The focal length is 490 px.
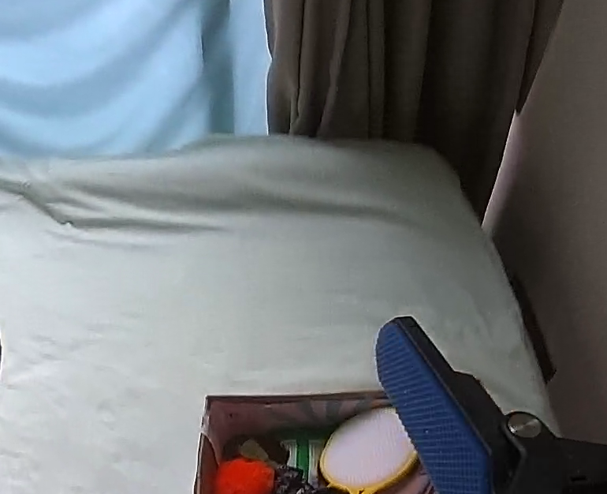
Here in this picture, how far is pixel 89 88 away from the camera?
105.0cm

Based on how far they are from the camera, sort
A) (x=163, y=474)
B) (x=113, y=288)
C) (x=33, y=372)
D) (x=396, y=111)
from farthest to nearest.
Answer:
(x=396, y=111)
(x=113, y=288)
(x=33, y=372)
(x=163, y=474)

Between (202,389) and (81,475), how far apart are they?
0.193 m

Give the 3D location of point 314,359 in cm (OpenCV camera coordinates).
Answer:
(2.0, 15.2, 65.0)

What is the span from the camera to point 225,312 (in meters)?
0.694

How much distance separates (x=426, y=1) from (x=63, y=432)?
36.93 inches

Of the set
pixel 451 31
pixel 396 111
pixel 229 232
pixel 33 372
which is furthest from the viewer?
pixel 396 111

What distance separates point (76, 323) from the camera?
0.654m

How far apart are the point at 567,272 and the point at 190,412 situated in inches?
27.25

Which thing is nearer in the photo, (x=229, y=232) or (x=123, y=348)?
(x=123, y=348)

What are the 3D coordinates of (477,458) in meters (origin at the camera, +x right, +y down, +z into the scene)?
(0.035, 0.040, 0.082)

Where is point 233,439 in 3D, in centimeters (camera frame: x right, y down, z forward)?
(-6.9, 22.1, 51.9)

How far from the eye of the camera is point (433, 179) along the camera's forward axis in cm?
87.9

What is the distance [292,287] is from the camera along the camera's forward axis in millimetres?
731

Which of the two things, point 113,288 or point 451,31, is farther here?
point 451,31

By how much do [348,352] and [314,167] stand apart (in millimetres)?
357

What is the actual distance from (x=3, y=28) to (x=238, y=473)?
107.2 centimetres

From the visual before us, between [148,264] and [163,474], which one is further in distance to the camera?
[148,264]

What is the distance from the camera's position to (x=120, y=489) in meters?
0.500

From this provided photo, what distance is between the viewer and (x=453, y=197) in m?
0.857

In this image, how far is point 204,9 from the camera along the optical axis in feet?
3.160

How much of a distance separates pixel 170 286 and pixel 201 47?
23.86 inches

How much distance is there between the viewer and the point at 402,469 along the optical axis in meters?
0.444
